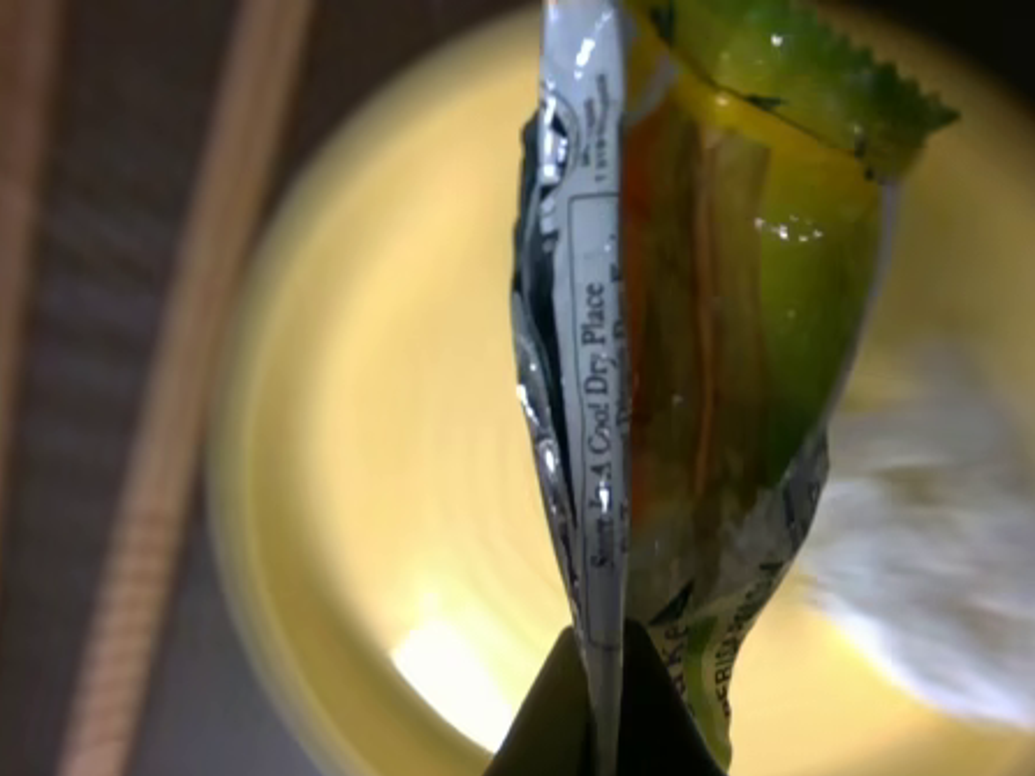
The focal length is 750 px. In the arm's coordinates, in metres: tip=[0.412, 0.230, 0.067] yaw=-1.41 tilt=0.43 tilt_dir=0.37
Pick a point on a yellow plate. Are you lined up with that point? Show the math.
Yellow plate: at (392, 570)
Where the gripper would land: (621, 565)
Offset right in the image ≈ -0.053 m
Offset up in the image ≈ -0.003 m
Image right, in the arm's axes = (cos(yaw), sin(yaw)) = (cos(-1.41), sin(-1.41)) = (0.160, -0.987)
Image up, in the arm's axes = (-sin(yaw), cos(yaw)) = (0.987, 0.160)
Move = offset right * image right + offset up * image up = -0.053 * (0.160, -0.987) + (-0.003) * (0.987, 0.160) = (-0.011, 0.052) m
Goal = tip + move = (0.412, 0.230) + (-0.011, 0.052) = (0.401, 0.282) m
Length of the move = sqrt((-0.011)^2 + 0.052^2) = 0.053 m
Lined up (within 0.02 m)? 0.053 >= 0.02, so no
